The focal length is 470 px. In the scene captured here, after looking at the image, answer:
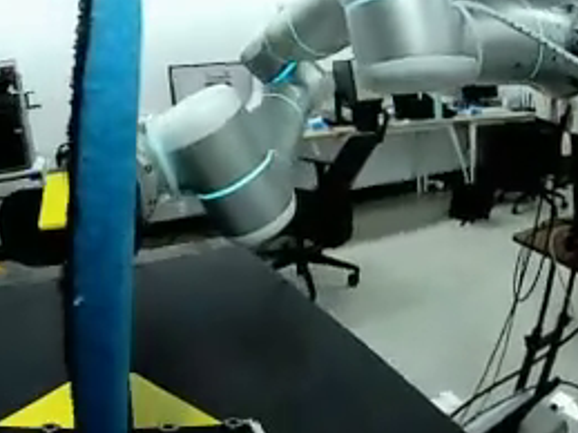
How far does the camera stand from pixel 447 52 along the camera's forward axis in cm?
44.5

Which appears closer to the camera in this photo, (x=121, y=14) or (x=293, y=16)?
(x=121, y=14)

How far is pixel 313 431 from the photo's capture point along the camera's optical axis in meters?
0.53

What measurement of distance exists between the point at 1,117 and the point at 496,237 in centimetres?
345.8

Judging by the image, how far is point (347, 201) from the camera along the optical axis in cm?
248.5

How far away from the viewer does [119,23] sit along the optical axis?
58 mm

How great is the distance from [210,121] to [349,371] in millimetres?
400

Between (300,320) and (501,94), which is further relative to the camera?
(501,94)

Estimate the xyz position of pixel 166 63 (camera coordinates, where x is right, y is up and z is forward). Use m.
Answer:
(-0.823, 1.080, 3.120)

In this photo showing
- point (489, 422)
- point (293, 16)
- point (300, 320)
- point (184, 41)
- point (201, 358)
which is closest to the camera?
point (293, 16)

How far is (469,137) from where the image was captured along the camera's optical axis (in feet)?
12.87

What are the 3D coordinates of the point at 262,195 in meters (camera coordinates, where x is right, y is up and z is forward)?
(-0.030, 0.023, 0.526)

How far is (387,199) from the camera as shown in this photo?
13.981 ft

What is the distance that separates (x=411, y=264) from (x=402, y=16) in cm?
264.3

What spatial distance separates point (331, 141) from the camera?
3.52 meters

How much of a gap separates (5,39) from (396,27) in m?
3.06

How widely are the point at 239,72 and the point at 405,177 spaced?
1.90 m

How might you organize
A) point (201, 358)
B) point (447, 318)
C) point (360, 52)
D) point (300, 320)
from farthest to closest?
point (447, 318), point (300, 320), point (201, 358), point (360, 52)

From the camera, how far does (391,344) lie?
2.12 metres

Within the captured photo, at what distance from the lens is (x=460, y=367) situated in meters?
1.92

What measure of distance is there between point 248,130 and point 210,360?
1.160 feet

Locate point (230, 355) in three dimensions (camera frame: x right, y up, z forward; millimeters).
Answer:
(-79, -209, 688)

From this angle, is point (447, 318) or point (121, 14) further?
point (447, 318)
